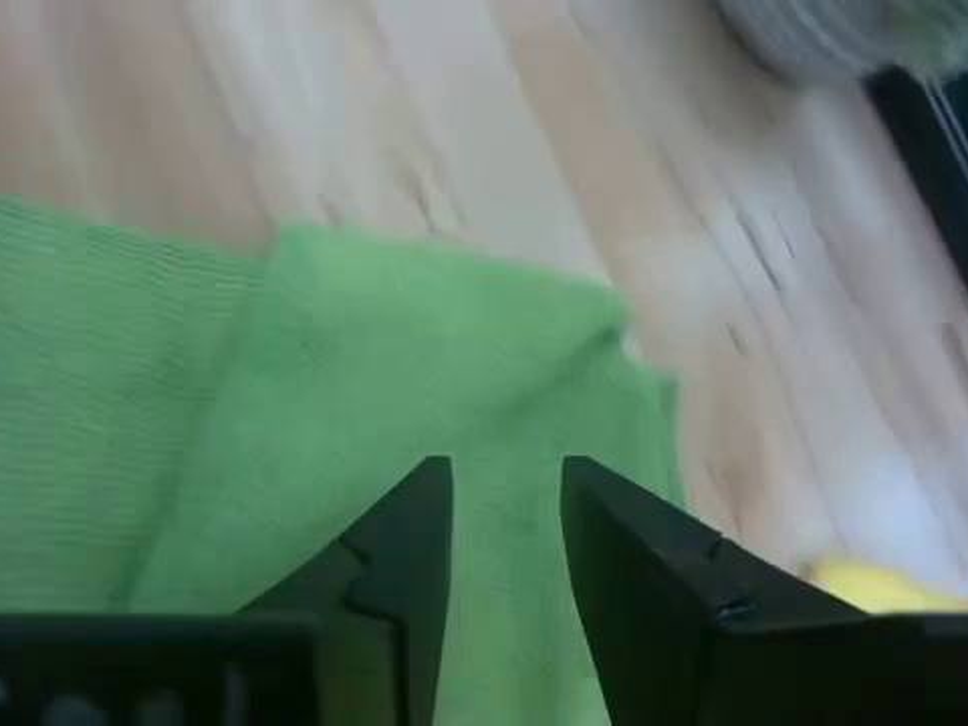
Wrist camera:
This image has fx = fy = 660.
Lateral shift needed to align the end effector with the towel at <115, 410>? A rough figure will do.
Roughly 7 centimeters left for the towel at <115, 410>.
